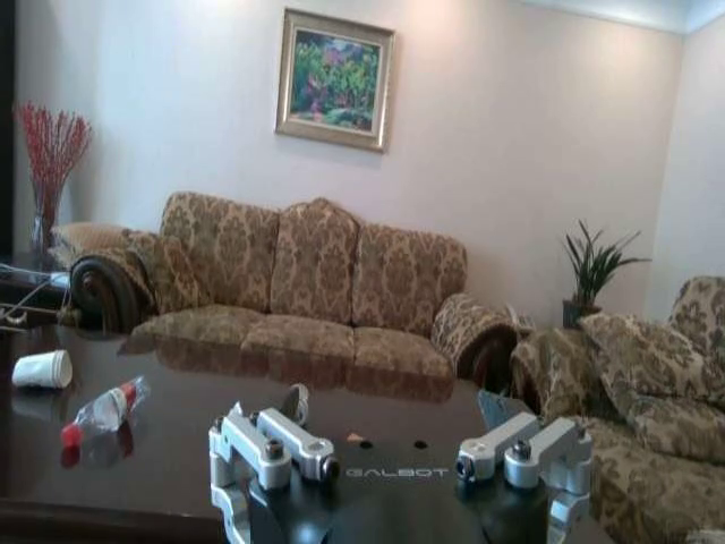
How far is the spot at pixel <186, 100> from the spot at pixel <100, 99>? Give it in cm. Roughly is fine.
61 centimeters
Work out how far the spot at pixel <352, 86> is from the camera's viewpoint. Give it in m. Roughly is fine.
2.74 meters
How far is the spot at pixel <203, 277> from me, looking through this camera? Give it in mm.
2412 millimeters
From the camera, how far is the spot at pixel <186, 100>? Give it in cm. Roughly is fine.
268 centimeters
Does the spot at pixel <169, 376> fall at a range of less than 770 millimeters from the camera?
no
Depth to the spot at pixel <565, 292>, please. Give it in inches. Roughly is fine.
116 inches
